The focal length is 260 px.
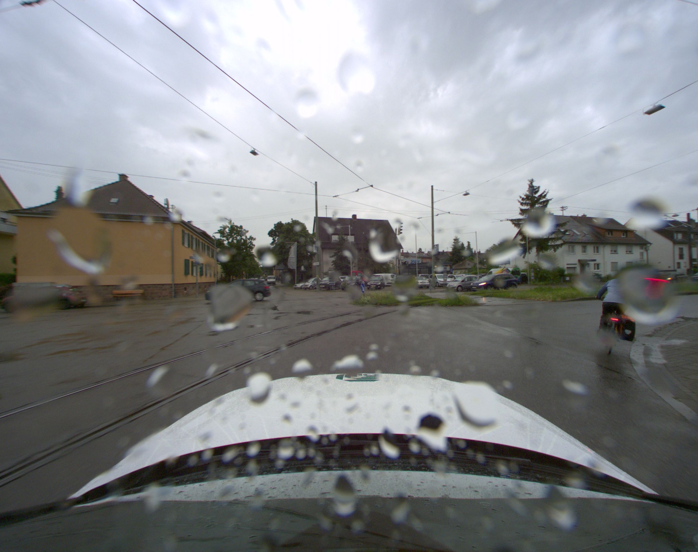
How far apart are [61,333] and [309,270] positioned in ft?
184

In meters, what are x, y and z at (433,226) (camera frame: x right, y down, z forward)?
(9.25, -5.47, 30.12)

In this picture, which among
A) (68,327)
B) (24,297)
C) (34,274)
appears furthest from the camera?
(34,274)

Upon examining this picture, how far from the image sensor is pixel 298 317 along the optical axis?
9.69 m

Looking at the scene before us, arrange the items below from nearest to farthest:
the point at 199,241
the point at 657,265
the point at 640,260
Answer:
1. the point at 199,241
2. the point at 640,260
3. the point at 657,265

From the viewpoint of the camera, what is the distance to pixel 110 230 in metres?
21.3

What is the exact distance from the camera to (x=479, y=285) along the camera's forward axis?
919 inches

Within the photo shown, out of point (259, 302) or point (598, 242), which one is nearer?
point (259, 302)

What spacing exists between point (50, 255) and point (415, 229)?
106 feet

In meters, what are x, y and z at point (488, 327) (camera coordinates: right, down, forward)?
(3.80, 1.48, 7.36)

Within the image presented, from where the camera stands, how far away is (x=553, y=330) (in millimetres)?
6938

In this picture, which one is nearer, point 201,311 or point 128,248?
point 201,311

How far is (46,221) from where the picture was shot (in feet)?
65.7

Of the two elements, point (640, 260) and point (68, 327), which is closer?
point (68, 327)

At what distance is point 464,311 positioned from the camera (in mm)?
10714

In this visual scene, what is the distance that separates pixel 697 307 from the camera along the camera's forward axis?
10983mm

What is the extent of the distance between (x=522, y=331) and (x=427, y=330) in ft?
7.93

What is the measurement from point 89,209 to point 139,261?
5.57 m

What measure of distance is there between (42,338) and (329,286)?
23.7 m

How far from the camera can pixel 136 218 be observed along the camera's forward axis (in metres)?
21.6

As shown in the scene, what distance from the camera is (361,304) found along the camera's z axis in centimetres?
1385

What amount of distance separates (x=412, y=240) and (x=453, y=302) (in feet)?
42.3

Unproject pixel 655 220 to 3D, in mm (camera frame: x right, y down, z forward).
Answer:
(63607, -11239, 55060)
